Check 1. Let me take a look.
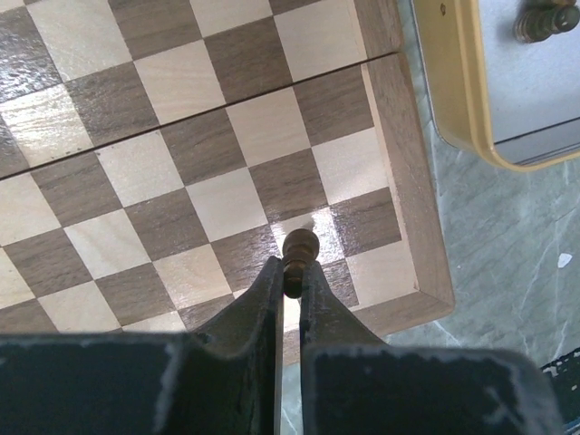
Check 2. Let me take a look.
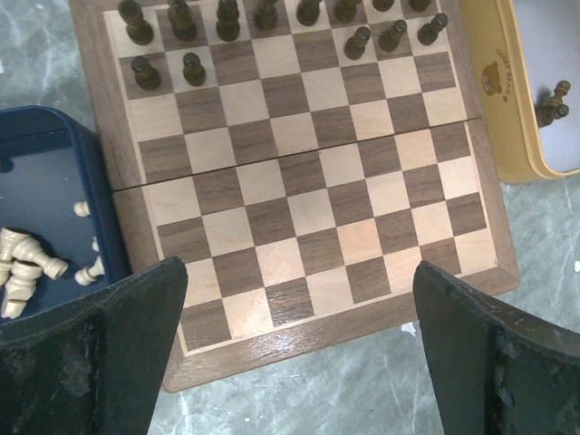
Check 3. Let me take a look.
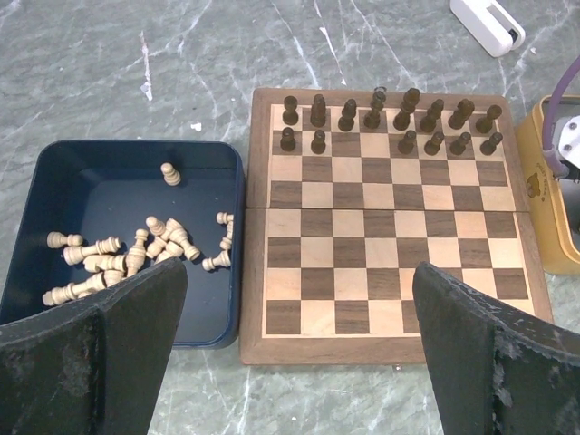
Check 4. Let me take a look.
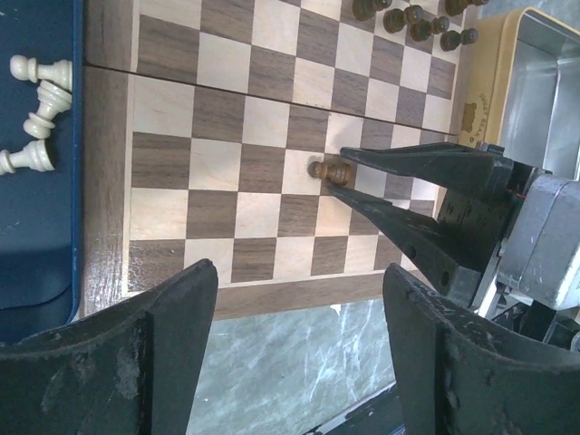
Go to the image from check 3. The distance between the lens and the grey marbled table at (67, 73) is 47.1 centimeters.
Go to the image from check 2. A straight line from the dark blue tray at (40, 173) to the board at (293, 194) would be 18.0 centimeters long.
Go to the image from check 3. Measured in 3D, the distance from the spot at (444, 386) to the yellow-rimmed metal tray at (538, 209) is 35.7 centimeters.
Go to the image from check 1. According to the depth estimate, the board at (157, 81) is 17.0 centimeters from the camera.
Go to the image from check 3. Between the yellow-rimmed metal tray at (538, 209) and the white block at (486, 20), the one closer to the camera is the yellow-rimmed metal tray.
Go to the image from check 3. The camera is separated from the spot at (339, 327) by 34.5 centimeters.
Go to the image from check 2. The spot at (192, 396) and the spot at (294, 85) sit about 24.5 centimeters from each other.
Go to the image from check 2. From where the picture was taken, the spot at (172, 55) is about 27.8 centimeters away.
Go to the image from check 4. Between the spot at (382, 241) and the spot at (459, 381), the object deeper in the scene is the spot at (382, 241).
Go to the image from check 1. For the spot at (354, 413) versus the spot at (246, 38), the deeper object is the spot at (246, 38).
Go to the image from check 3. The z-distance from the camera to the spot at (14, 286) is 33.7 centimeters.
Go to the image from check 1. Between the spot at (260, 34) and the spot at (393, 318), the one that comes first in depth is the spot at (260, 34).
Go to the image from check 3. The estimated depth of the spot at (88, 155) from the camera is 39.8 centimeters.
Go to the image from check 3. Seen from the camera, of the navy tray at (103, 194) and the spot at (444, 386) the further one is the navy tray at (103, 194).
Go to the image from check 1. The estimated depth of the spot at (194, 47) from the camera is 16.6 centimeters.
